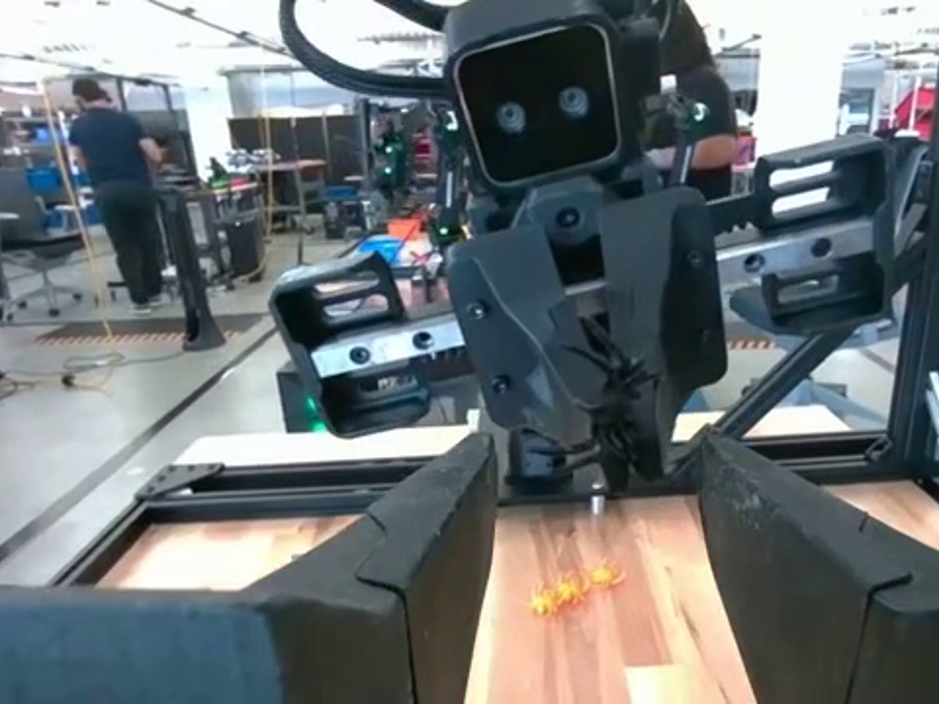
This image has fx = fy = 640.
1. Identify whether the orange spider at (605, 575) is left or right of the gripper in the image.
Right.
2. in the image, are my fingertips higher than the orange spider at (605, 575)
Yes.
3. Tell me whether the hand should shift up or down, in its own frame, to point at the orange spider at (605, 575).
Down.
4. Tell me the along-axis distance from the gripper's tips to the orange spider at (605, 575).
31.0 centimetres.
